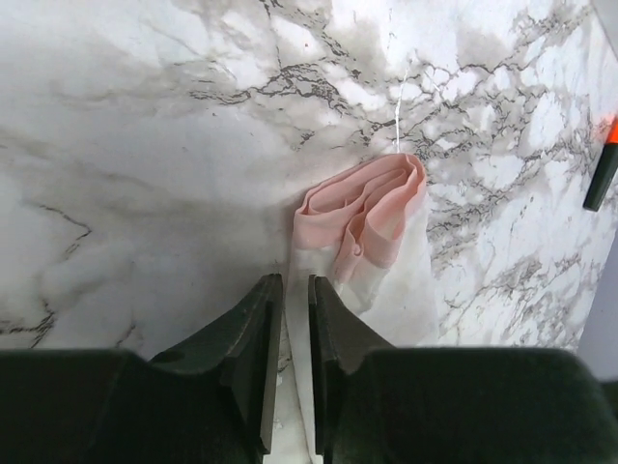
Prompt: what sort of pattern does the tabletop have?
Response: it has a marble look, white with dark grey veins running through it.

Prompt: How much more depth does the spot at pixel 419,223 have than the whitish-pink brief seen at 372,217? Answer in inches.
Response: The spot at pixel 419,223 is farther by 2.2 inches.

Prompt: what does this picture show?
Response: a dark gripper over a folded white and pink cloth item on a marble-patterned surface.

Prompt: Next, the distance between the spot at pixel 419,223 and the whitish-pink brief seen at 372,217. Answer in inches.
Response: 2.6 inches or so.

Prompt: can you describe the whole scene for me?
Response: a folded piece of white fabric with a pink band along its end is on a white and grey marbled surface. two dark gripper fingers reach in from the bottom of the view, right over the fabric. at the right edge there's part of a black object with an orange end, a bit like a marker.

Prompt: At what distance from the camera does the spot at pixel 8,159 appear? Answer in inches.
Response: Somewhere near 3.7 inches.

